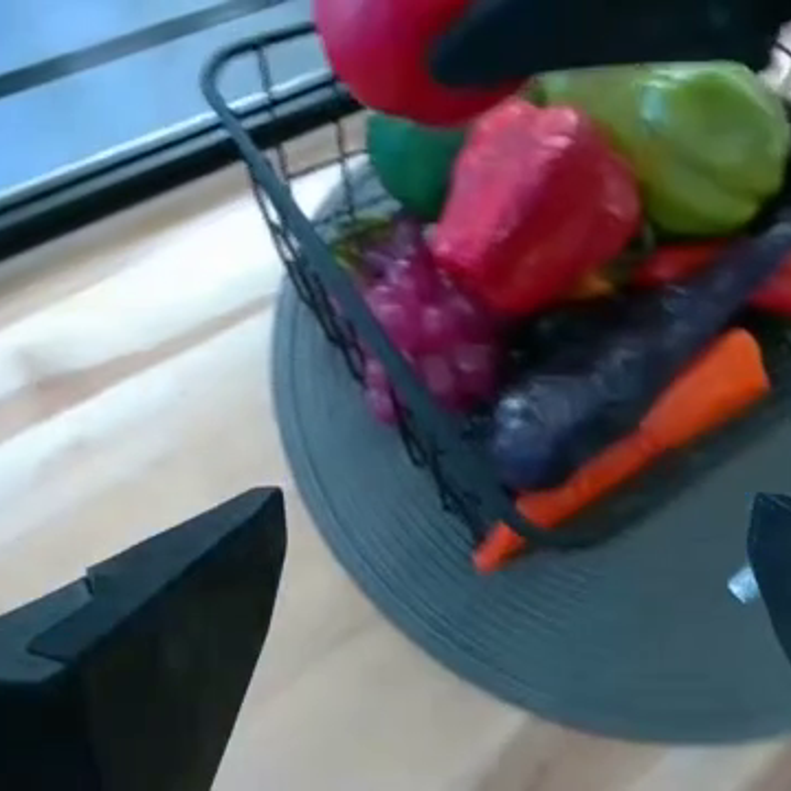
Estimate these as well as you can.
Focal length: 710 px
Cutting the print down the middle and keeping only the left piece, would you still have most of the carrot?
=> no
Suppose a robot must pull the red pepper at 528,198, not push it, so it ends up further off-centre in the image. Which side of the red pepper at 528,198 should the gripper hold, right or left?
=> right
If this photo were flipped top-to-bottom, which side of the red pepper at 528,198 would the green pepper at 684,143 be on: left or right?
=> right
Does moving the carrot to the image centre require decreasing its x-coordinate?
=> yes
